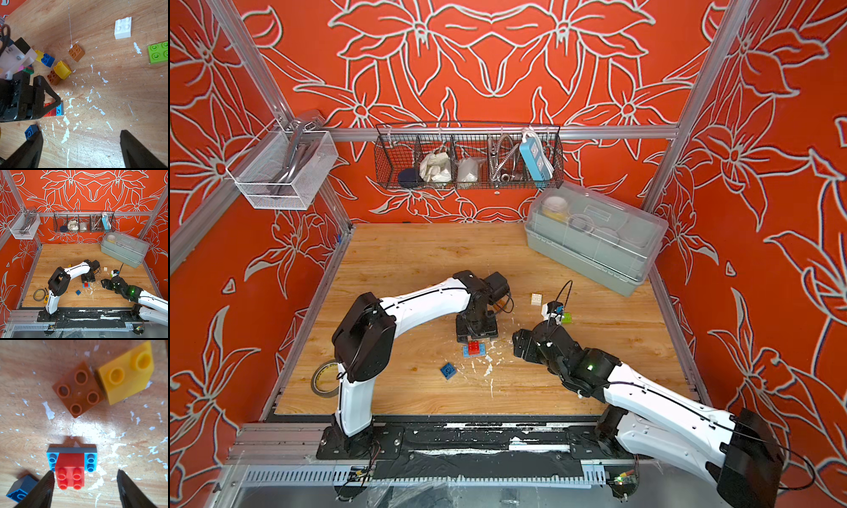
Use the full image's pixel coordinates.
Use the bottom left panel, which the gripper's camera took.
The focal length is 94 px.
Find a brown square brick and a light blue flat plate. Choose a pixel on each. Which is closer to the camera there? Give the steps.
Brown square brick: pixel (78, 391), depth ~ 7.4 cm
Light blue flat plate: pixel (90, 462), depth ~ 11.7 cm
Depths: 7.4 < 11.7
Closer to the camera: brown square brick
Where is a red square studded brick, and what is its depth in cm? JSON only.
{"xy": [70, 471], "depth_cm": 10.4}
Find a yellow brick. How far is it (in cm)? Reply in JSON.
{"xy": [127, 377], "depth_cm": 6.2}
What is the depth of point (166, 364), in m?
0.082
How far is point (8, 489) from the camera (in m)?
0.167
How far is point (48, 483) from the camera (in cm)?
8.5
